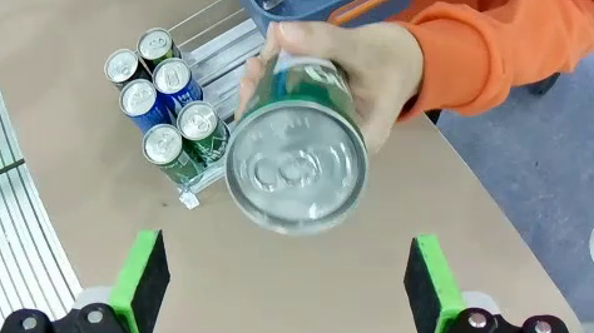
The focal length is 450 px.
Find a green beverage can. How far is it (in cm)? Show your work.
Pixel: (163, 145)
Opposite edges: (158, 167), (183, 142)
Size in the image = √((183 − 158)² + (167 − 142)²) = 35 px
True size ≈ 4.4 cm
Depth = focal length × true size ÷ size in the image = 450 × 4.4 ÷ 35 = 56.6 cm
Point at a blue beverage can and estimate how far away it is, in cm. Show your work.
Pixel: (174, 83)
Opposite edges: (160, 93), (191, 74)
Size in the image = √((191 − 160)² + (93 − 74)²) = 36 px
True size ≈ 4.7 cm
Depth = focal length × true size ÷ size in the image = 450 × 4.7 ÷ 36 = 58.8 cm
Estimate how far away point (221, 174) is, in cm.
65.9
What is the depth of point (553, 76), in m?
1.515
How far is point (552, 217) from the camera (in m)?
1.466
